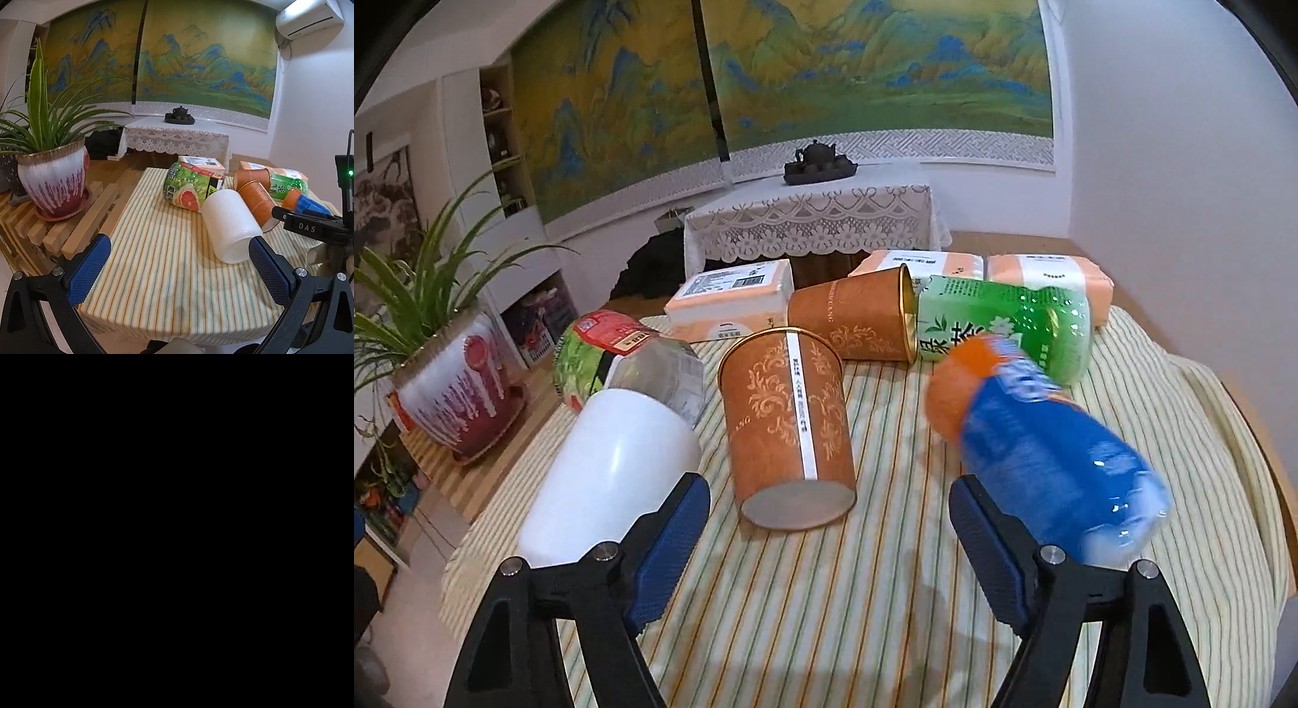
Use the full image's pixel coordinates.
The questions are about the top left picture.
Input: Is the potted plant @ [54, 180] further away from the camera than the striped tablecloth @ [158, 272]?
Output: yes
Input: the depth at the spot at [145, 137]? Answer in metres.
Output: About 1.109 metres.
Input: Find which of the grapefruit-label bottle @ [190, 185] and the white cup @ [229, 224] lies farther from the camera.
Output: The grapefruit-label bottle.
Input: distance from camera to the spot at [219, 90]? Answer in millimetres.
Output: It's 1540 millimetres away.
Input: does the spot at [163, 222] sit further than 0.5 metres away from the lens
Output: no
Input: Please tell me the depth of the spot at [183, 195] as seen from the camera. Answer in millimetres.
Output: Approximately 288 millimetres.
